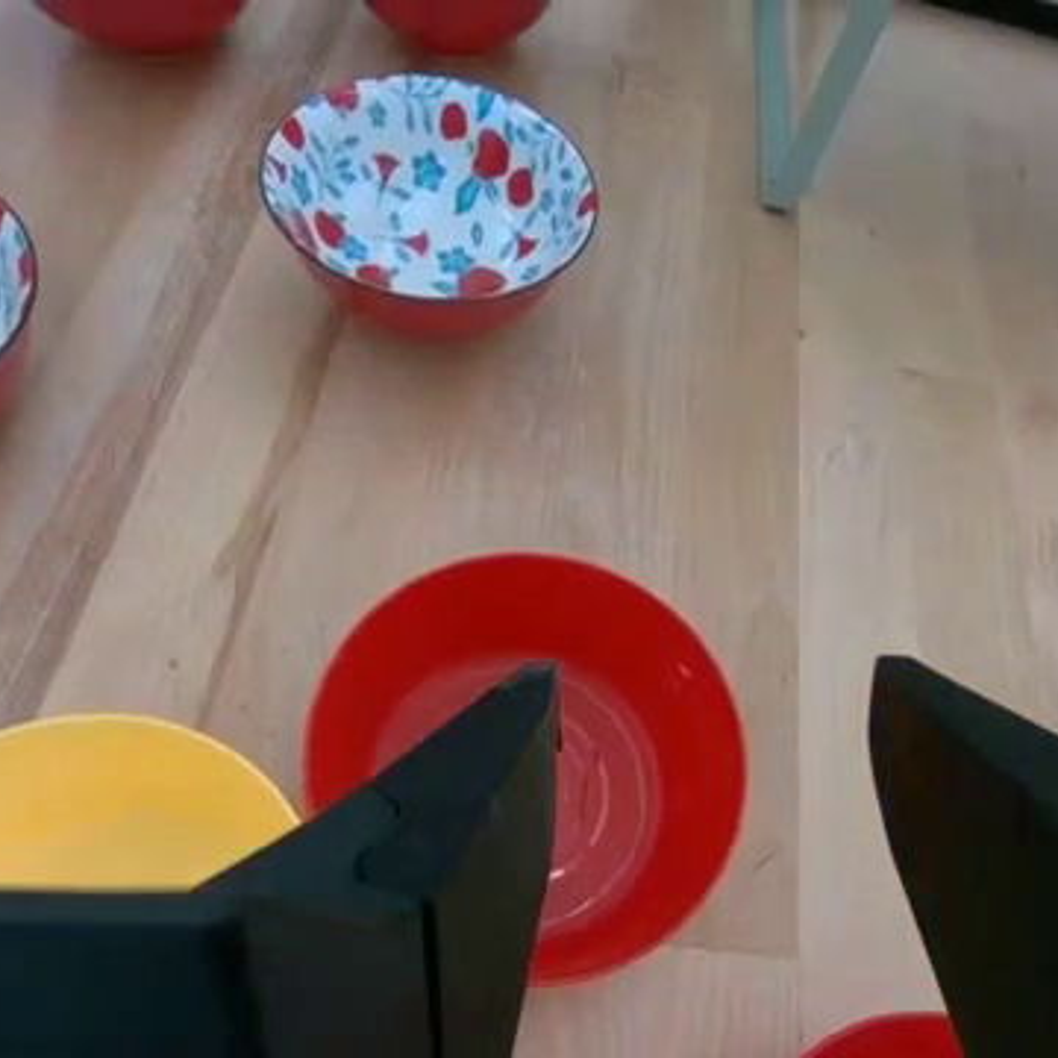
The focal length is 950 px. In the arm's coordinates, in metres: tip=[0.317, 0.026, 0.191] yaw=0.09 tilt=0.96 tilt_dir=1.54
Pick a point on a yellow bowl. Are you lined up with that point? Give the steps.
Yellow bowl: at (86, 803)
Where the gripper would land if lowered straight down: (538, 974)
Error right in the image ≈ -0.125 m
Error up in the image ≈ 0.033 m
Image right, in the arm's axes = (cos(yaw), sin(yaw)) = (cos(0.09), sin(0.09)) = (0.996, 0.090)
Image up, in the arm's axes = (-sin(yaw), cos(yaw)) = (-0.090, 0.996)
Move = error right × image right + error up × image up = -0.125 × (0.996, 0.090) + 0.033 × (-0.090, 0.996) = (-0.127, 0.022) m
Goal = tip + move = (0.317, 0.026) + (-0.127, 0.022) = (0.190, 0.048) m
Distance to move = √((-0.127)² + 0.022²) = 0.129 m
Lined up (within 0.02 m)? 0.129 ≥ 0.02, so no
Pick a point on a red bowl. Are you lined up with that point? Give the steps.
Red bowl: at (504, 612)
Where the gripper would land if lowered straight down: (538, 974)
Error right in the image ≈ -0.018 m
Error up in the image ≈ 0.098 m
Image right, in the arm's axes = (cos(yaw), sin(yaw)) = (cos(0.09), sin(0.09)) = (0.996, 0.090)
Image up, in the arm's axes = (-sin(yaw), cos(yaw)) = (-0.090, 0.996)
Move = error right × image right + error up × image up = -0.018 × (0.996, 0.090) + 0.098 × (-0.090, 0.996) = (-0.027, 0.096) m
Goal = tip + move = (0.317, 0.026) + (-0.027, 0.096) = (0.290, 0.122) m
Distance to move = √((-0.027)² + 0.096²) = 0.100 m
Lined up (within 0.02 m)? 0.100 ≥ 0.02, so no
